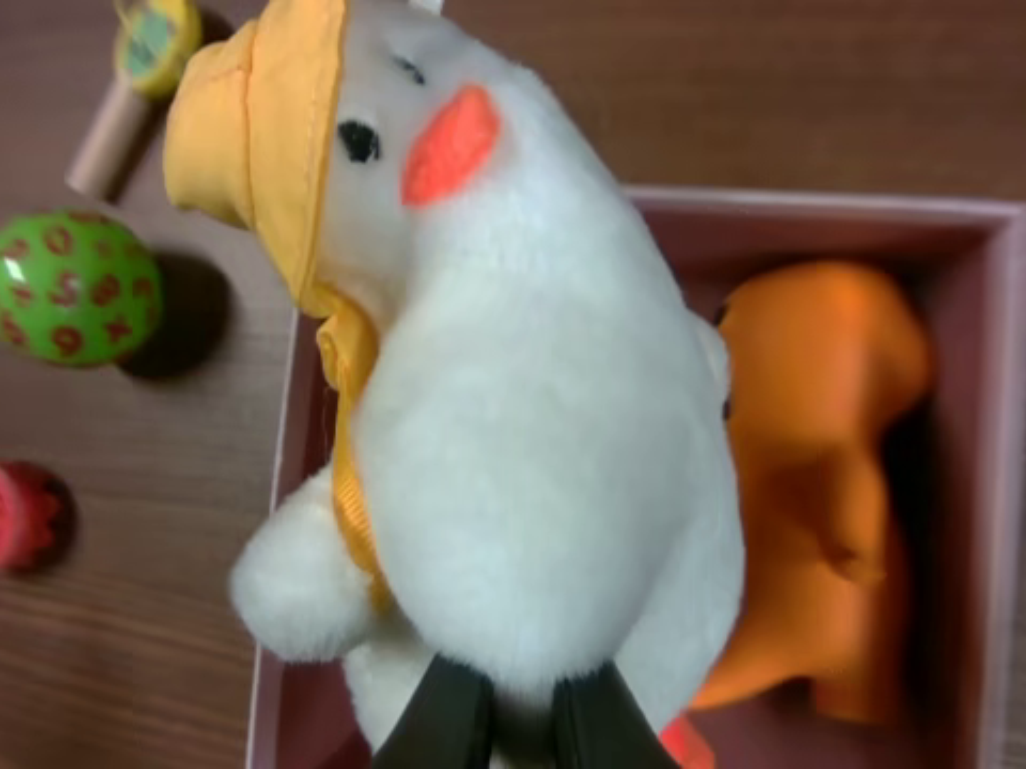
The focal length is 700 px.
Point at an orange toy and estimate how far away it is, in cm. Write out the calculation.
Location: (821, 330)
Endpoints: (803, 676), (831, 263)
Apparent size = √((831 − 803)² + (676 − 263)²) = 414 px
Real size ≈ 12.2 cm
Depth = focal length × real size ÷ apparent size = 700 × 12.2 ÷ 414 = 20.6 cm
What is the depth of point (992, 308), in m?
0.174
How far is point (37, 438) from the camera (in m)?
0.324
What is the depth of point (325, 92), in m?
0.094
